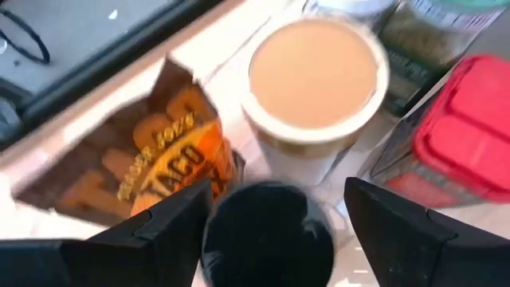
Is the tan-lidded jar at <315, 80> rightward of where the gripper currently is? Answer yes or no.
Yes

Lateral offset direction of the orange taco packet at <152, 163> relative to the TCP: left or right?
Left

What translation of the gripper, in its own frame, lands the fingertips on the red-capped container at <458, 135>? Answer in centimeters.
Right 8.1 centimeters, then up 2.0 centimeters, then forward 1.4 centimeters

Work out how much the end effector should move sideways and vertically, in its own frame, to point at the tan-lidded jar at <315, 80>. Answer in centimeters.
Right 1.3 centimeters, then up 4.5 centimeters

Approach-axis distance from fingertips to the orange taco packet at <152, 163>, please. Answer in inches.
Around 0.5 inches

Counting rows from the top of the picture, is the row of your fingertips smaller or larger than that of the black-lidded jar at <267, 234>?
Smaller

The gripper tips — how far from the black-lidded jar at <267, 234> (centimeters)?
Around 3.3 centimeters

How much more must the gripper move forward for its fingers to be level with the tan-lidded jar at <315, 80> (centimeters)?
Around 0.7 centimeters

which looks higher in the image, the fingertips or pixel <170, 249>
The fingertips

